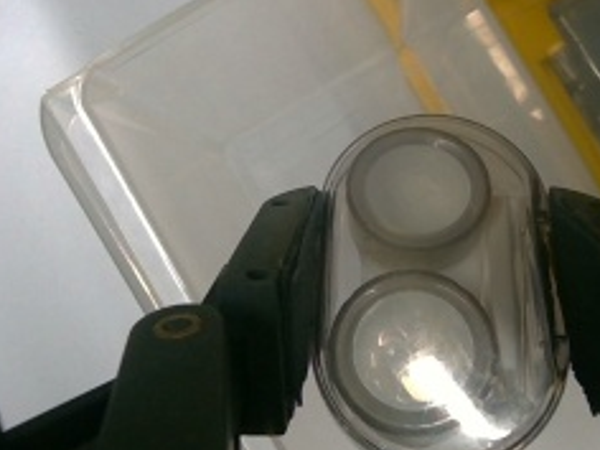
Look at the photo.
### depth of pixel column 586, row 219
It's roughly 8.0 cm from the lens.

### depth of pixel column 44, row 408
It's roughly 30.3 cm from the lens.

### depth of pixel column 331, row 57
It's roughly 29.1 cm from the lens.

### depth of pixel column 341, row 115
It's roughly 29.0 cm from the lens.

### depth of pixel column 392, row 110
It's roughly 28.6 cm from the lens.

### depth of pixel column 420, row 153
It's roughly 8.6 cm from the lens.

